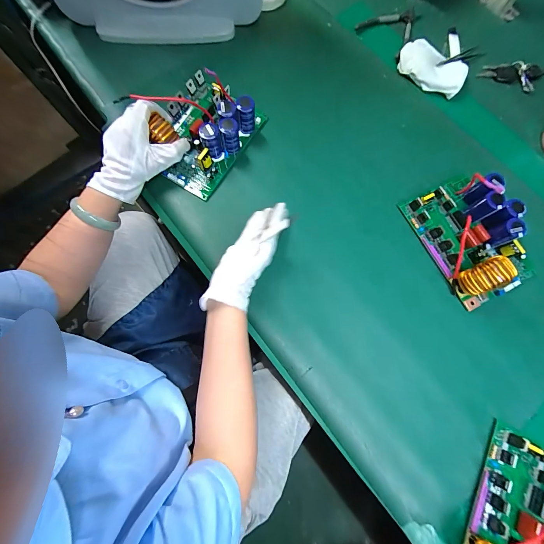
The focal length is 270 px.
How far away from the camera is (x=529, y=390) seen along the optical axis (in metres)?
0.39

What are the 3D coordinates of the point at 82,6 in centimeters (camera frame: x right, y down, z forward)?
(-31.8, -44.5, 45.5)

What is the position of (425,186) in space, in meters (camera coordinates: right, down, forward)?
(0.262, -0.147, 0.464)

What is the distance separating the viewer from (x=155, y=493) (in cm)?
22.6

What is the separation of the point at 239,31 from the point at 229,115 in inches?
10.04

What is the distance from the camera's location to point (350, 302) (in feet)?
1.39

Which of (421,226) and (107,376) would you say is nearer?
(107,376)

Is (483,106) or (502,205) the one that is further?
(483,106)

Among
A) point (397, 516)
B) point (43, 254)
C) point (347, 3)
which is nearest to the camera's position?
point (397, 516)

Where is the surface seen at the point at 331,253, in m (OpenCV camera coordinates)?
(0.097, -0.030, 0.440)

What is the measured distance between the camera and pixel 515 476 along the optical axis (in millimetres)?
361

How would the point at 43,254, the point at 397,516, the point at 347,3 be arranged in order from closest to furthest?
the point at 397,516
the point at 43,254
the point at 347,3

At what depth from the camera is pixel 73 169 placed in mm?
925

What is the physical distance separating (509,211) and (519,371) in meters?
0.23

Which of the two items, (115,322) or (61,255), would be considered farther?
(115,322)

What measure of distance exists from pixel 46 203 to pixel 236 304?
41.16 inches

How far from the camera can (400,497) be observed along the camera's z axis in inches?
13.88

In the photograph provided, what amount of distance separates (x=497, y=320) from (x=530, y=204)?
0.694ft

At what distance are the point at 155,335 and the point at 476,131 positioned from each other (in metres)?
0.69

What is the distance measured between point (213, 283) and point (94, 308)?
29.1 centimetres

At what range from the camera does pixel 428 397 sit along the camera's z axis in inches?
15.15

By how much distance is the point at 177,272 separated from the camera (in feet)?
1.80

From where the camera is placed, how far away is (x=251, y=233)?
360 mm
